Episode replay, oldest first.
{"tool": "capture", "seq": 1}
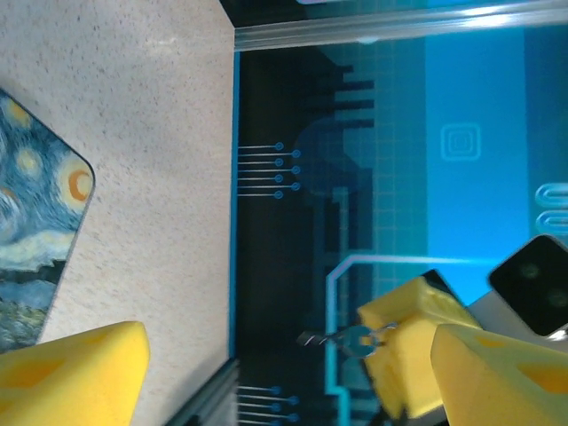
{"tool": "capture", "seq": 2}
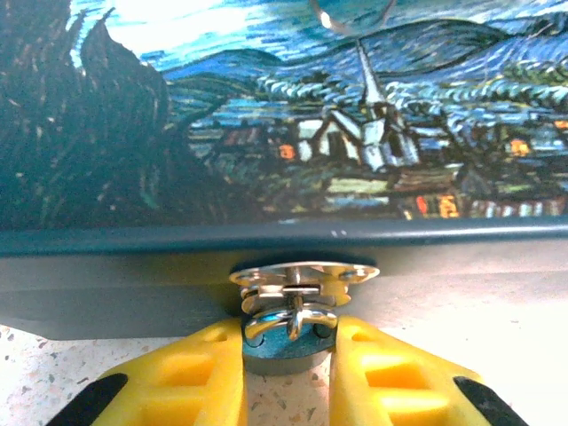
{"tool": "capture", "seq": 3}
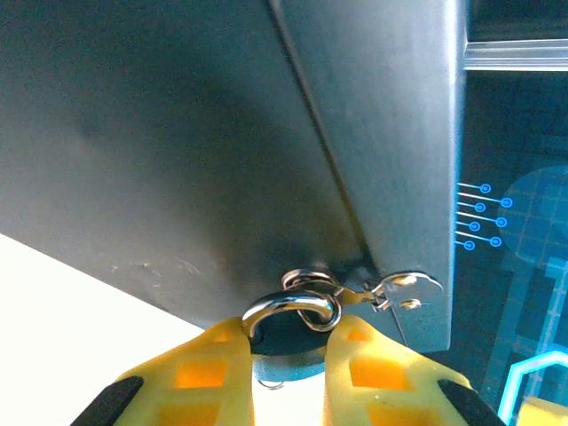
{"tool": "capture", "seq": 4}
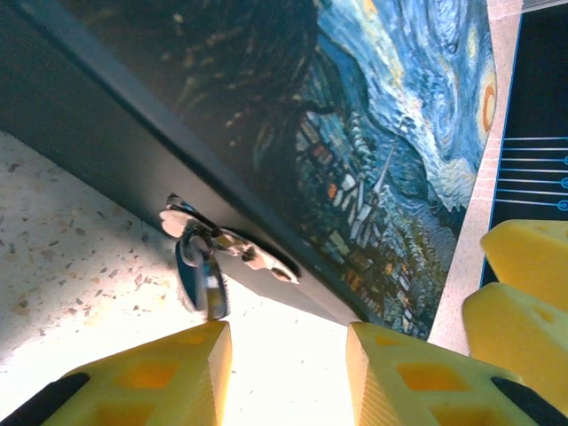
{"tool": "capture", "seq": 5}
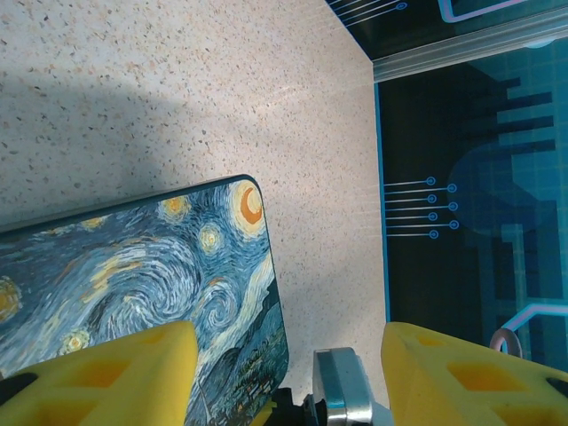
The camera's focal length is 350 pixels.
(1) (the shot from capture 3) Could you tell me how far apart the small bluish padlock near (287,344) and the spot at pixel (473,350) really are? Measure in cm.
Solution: 66.2 centimeters
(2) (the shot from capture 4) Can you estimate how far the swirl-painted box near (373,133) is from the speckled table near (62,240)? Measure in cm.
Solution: 9.0 centimeters
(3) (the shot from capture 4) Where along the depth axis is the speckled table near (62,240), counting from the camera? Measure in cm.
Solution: 9.8 centimeters
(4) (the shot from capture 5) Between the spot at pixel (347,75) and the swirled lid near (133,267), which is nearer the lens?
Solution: The swirled lid near (133,267)
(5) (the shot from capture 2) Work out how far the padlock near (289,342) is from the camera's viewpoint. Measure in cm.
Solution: 8.1 centimeters
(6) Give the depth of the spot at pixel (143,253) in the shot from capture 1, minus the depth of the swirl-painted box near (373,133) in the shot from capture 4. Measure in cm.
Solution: 33.9 centimeters
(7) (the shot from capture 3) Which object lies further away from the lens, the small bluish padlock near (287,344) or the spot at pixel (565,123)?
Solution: The spot at pixel (565,123)
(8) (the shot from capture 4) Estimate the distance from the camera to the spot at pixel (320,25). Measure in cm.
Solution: 6.0 centimeters
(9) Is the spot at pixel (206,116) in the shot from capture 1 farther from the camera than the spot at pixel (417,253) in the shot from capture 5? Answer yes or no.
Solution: No
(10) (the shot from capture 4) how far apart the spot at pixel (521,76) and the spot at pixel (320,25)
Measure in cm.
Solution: 72.4 centimeters
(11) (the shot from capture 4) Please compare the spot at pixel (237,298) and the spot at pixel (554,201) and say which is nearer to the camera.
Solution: The spot at pixel (237,298)
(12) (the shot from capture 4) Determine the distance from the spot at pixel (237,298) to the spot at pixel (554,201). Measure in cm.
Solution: 61.6 centimeters
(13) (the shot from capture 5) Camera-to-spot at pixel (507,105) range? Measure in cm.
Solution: 64.5 centimeters
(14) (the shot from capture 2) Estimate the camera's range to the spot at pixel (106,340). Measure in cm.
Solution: 10.9 centimeters
